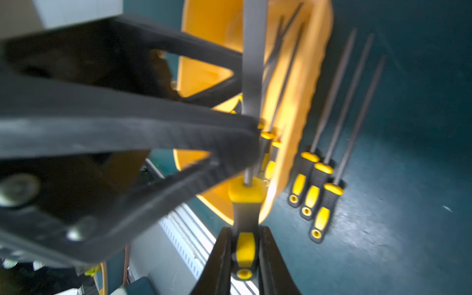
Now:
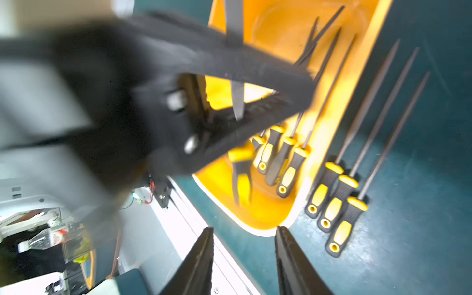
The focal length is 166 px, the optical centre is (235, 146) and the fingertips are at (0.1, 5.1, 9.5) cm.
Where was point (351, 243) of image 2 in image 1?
[333, 228]
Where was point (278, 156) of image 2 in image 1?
[259, 151]
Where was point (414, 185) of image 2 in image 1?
[383, 165]
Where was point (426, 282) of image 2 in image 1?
[403, 258]
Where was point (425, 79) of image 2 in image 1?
[382, 62]
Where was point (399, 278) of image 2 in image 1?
[379, 257]
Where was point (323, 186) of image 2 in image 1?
[301, 175]
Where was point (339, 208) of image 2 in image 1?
[316, 195]
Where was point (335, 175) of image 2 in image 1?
[311, 163]
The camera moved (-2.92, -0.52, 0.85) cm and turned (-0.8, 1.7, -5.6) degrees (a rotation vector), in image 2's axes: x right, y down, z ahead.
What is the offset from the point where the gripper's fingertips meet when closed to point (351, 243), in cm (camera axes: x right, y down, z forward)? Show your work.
Same point in image 1: (333, 228)
Lens distortion: small
Corrected for the turn = (333, 228) rotated by (0.8, -1.7, 5.6) degrees = (318, 233)
Shift in x = 318 - 351 = -33 px
Pixels from centre = 318 - 235 = 83 px
Depth = (focal length * move right - pixels from centre * move ahead) / shift = (166 * (-2.92) - 83 * 0.85) / (-33) = (-484.72 - 70.55) / (-33) = -555.27 / (-33) = 16.8 cm
Right of the camera ≈ 11.8 cm
Down from the camera ≈ 9.2 cm
Offset = (right, down, depth) - fingertips = (11.8, 9.2, 16.8) - (0.1, 5.1, 9.5) = (11.7, 4.1, 7.3) cm
Would closing now pinch that exact spot? no
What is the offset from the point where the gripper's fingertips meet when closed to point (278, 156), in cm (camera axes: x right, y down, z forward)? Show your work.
Same point in image 1: (259, 151)
Lens distortion: small
Corrected for the turn = (259, 151) rotated by (0.8, -1.7, 5.6) degrees = (254, 151)
Shift in x = 254 - 278 = -24 px
Pixels from centre = 254 - 235 = 19 px
Depth = (focal length * move right - pixels from centre * move ahead) / shift = (166 * (-2.92) - 19 * 0.85) / (-24) = (-484.72 - 16.15) / (-24) = -500.87 / (-24) = 20.9 cm
Right of the camera = (x - centre x) * depth / focal length = (278 - 235) * 20.9 / 166 = 5.4 cm
Down from the camera = (y - centre y) * depth / focal length = (156 - 146) * 20.9 / 166 = 1.3 cm
Offset = (right, down, depth) - fingertips = (5.4, 1.3, 20.9) - (0.1, 5.1, 9.5) = (5.3, -3.8, 11.4) cm
Would closing now pinch that exact spot? no
